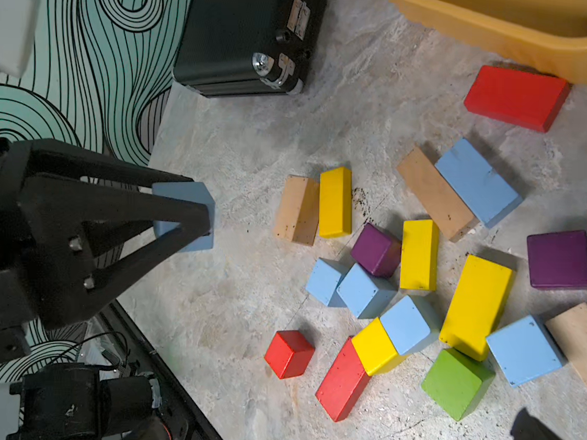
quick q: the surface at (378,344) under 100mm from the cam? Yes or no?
No.
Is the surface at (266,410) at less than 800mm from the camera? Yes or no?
Yes.
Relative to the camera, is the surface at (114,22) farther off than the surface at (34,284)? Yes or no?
Yes.
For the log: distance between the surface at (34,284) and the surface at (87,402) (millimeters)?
332mm.
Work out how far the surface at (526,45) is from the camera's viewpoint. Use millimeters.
194mm.
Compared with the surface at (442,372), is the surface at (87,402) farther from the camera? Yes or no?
Yes.
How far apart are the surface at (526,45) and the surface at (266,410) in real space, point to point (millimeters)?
357mm.
